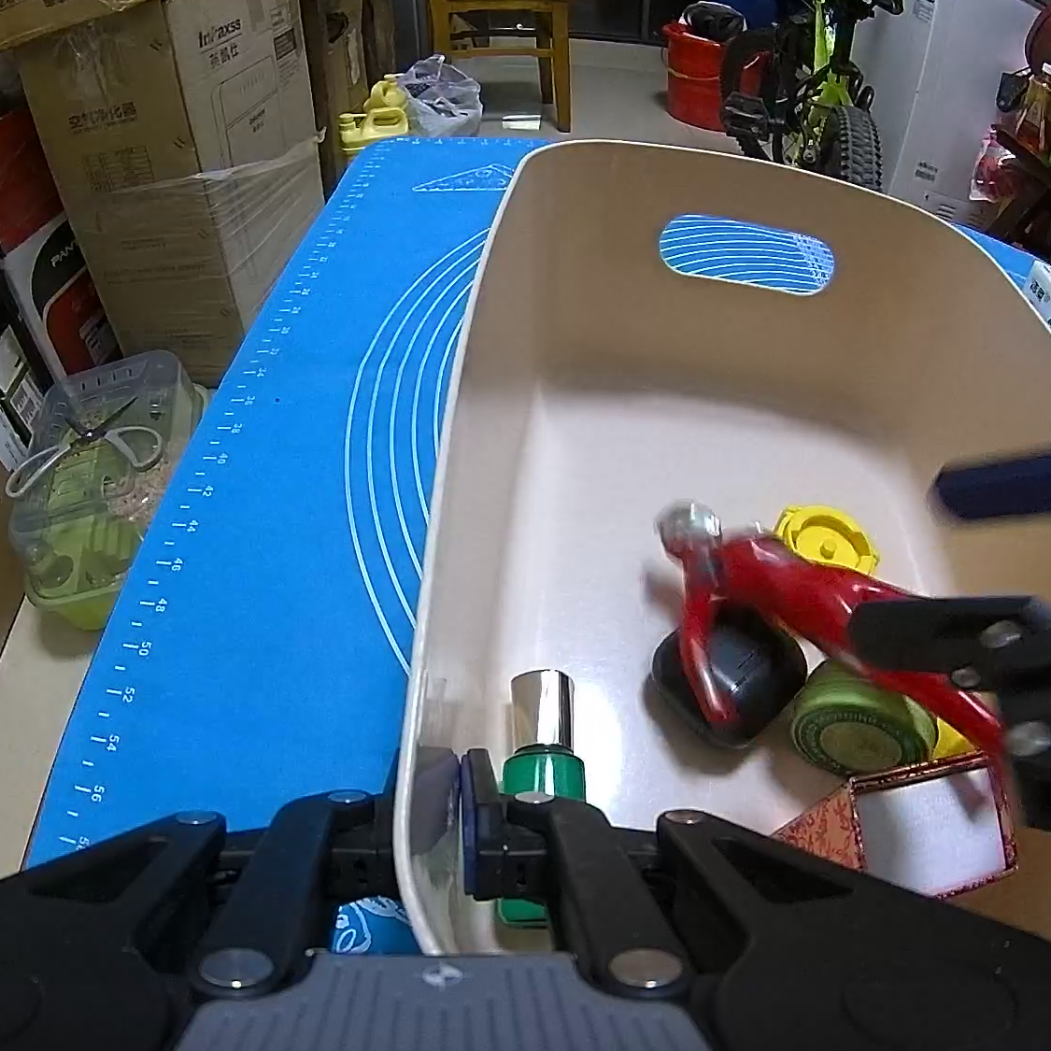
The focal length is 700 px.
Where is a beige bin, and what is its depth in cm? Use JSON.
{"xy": [617, 387], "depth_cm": 31.0}
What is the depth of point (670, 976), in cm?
5.7
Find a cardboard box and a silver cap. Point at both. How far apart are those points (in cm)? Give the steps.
Cardboard box: at (175, 108), depth ≈ 63.7 cm
Silver cap: at (538, 695), depth ≈ 21.0 cm
Difference across the image ≈ 71.0 cm
Depth difference = 63.7 - 21.0 = 42.7 cm
Straight-line distance = √(difference across the image² + depth difference²) = √(71.0² + 42.7²) = 82.9 cm
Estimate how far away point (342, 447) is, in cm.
30.3
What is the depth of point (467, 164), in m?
0.477
